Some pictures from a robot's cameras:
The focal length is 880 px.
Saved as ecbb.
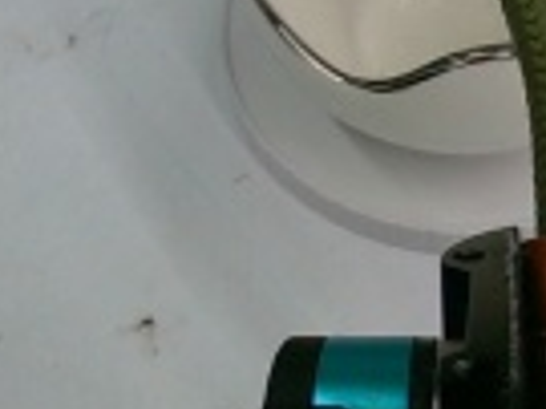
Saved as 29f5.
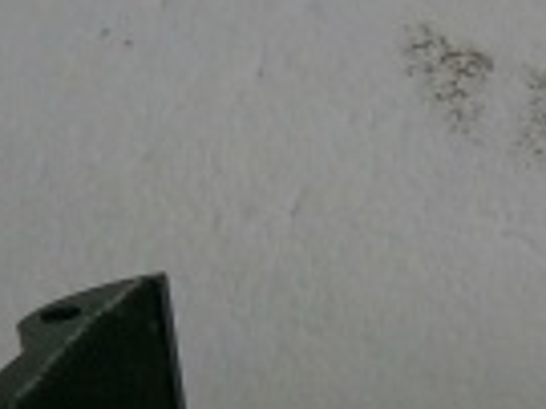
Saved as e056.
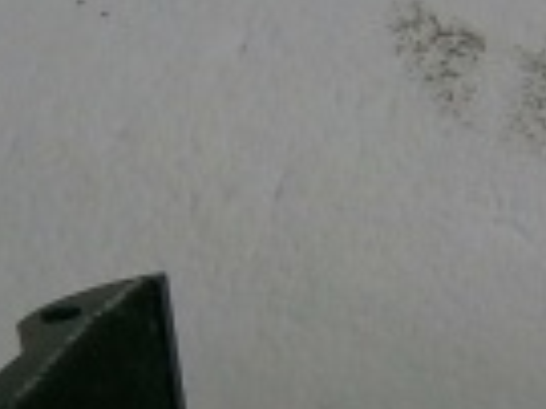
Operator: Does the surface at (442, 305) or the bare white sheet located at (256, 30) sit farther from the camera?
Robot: The bare white sheet located at (256, 30), by depth.
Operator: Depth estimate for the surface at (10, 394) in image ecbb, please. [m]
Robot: Maybe 0.285 meters.
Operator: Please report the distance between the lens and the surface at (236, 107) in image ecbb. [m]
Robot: About 0.323 meters from the camera.
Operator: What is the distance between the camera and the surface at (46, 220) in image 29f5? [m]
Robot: I'd estimate 0.166 meters.
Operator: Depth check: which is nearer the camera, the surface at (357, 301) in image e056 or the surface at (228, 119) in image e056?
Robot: The surface at (357, 301) in image e056 is nearer the lens.
